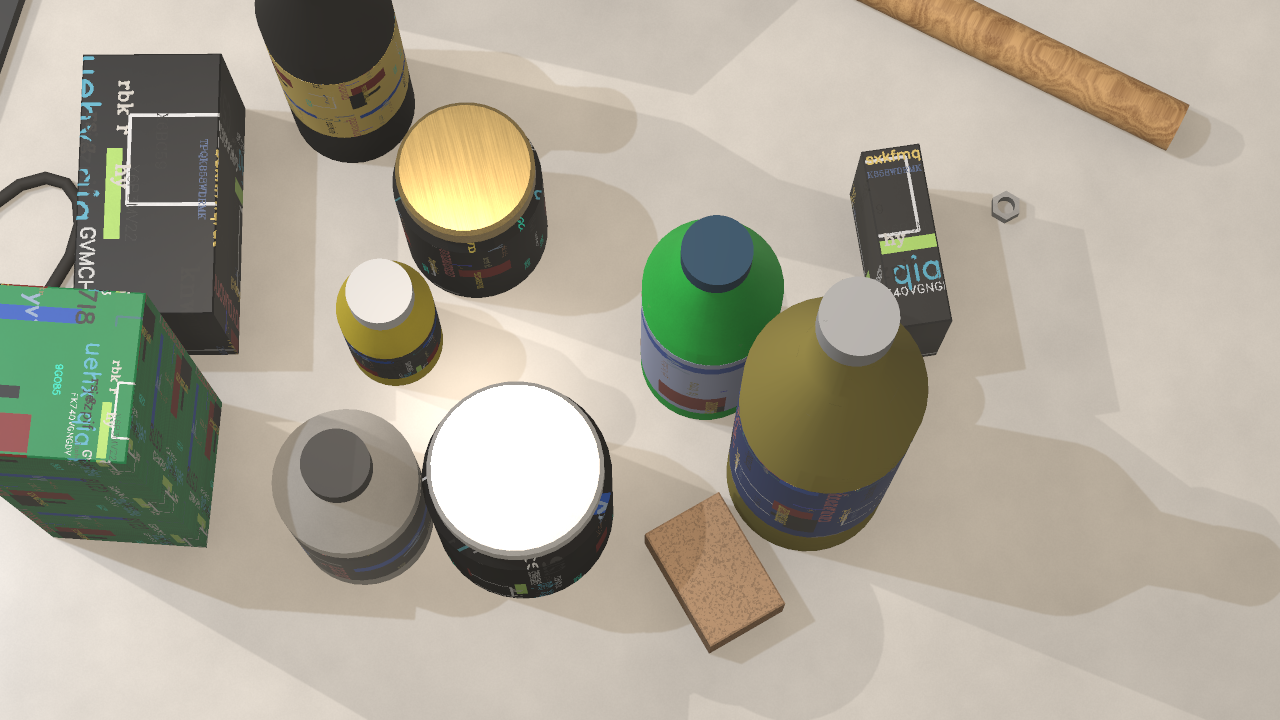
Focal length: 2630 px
Seen from the camera, the bottle at pixel (390, 322) lies at a depth of 1.18 m.
Measured from the camera, the box at pixel (902, 240) is 1.21 m away.
The estimated distance from the nut at pixel (1009, 199) to the bottle at pixel (390, 322) is 0.32 m.
Taking depth into account, the box at pixel (902, 240) and the point at (627, 127) are 0.16 m apart.
The point at (1185, 572) and the point at (393, 535) are 0.38 m apart.
The z-distance from the camera to the point at (645, 92) is 1.30 m.
